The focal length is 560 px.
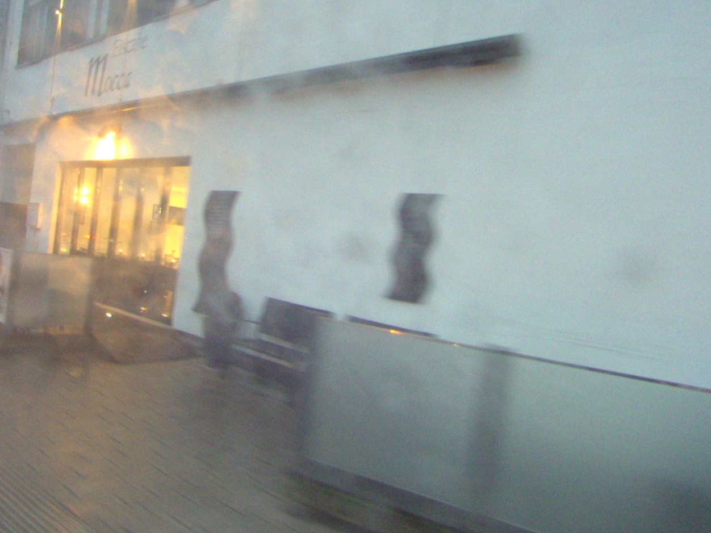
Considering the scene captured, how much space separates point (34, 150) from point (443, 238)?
10.9 meters

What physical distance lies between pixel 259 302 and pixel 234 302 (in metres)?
0.32

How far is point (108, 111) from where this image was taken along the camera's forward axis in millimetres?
8978

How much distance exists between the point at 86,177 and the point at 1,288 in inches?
177

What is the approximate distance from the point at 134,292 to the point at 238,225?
2.77 m

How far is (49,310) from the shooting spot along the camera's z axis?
6096 mm

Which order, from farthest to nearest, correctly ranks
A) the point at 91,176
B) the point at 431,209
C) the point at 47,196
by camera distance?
the point at 91,176
the point at 47,196
the point at 431,209

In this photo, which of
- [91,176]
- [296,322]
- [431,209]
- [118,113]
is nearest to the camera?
[431,209]

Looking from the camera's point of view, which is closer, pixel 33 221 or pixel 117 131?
pixel 117 131

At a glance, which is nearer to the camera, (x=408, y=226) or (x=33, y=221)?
(x=408, y=226)

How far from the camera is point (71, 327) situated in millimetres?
6403

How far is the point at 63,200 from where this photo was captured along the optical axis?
1027 centimetres

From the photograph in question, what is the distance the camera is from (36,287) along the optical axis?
597 cm

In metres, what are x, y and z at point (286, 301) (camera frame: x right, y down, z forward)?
(-0.79, 0.39, 6.37)

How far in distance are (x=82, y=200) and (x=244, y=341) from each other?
17.5 feet

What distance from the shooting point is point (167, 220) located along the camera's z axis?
817 cm

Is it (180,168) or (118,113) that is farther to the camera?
(118,113)

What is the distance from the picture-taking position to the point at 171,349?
23.9 feet

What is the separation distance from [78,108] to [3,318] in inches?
210

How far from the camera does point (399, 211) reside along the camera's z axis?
18.3 ft

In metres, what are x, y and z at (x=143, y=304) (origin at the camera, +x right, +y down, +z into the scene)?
(-3.31, 0.58, 8.48)

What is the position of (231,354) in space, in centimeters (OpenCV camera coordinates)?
(-147, 101, 659)

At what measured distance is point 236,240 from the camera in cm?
694
